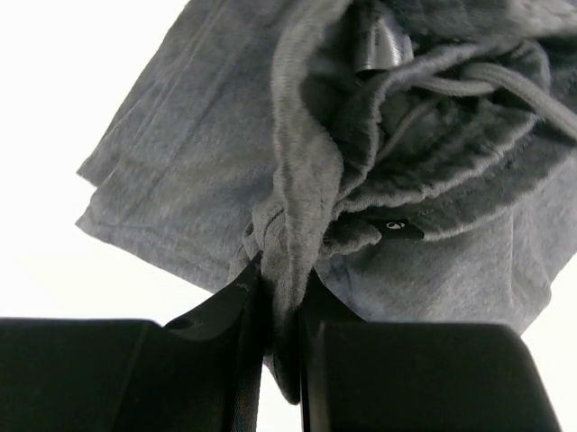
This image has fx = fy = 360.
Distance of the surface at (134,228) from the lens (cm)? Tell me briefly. Relative to the camera, the surface at (134,228) sits at a depth of 20cm.
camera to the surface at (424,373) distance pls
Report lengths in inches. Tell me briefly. The camera sees the surface at (424,373) at a depth of 1in.
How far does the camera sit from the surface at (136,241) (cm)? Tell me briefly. Looking through the camera, the surface at (136,241) is about 20cm away.
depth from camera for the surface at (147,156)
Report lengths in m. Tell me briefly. The distance from the camera to the surface at (147,156) is 0.18m.
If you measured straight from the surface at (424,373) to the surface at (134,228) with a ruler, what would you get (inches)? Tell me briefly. A straight line from the surface at (424,373) to the surface at (134,228) would be 8in long.
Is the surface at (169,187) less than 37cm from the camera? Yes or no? yes
